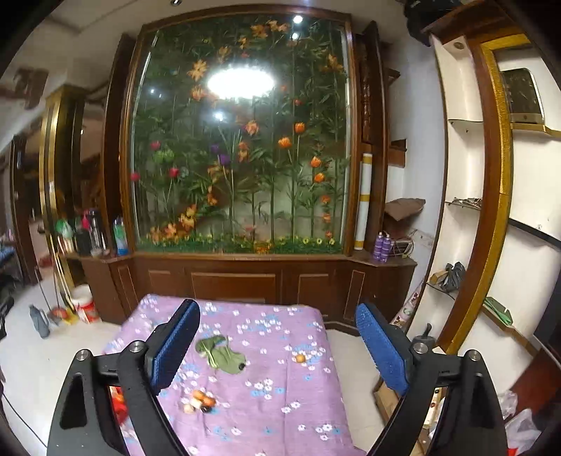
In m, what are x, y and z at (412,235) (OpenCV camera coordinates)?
(1.163, -0.056, 1.596)

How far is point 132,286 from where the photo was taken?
1.60 m

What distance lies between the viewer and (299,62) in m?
1.22

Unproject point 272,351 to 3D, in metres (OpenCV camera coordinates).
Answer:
(-0.017, 0.408, 0.728)

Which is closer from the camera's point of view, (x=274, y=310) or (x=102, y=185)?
(x=274, y=310)

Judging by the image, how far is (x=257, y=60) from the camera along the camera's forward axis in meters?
1.19

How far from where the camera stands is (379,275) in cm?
153.5

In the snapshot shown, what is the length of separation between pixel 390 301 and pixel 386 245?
20.76 inches

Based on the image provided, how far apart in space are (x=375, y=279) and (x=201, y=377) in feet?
4.66

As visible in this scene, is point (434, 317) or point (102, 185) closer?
point (434, 317)

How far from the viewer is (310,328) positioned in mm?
849

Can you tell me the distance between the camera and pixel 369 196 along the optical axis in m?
1.64

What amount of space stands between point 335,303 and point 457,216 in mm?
1212

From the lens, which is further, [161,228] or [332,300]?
[332,300]

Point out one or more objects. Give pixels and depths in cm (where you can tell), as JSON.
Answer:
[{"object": "lone orange fruit", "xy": [300, 357], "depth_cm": 69.6}, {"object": "red tray", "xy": [119, 404]}, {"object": "grey bottle", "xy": [39, 320]}, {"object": "wooden cabinet", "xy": [244, 280], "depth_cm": 164.4}, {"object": "bucket", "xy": [85, 306]}]

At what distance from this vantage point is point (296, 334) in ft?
2.69

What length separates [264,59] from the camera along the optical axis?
119.2 cm

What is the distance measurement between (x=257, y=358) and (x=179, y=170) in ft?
4.51
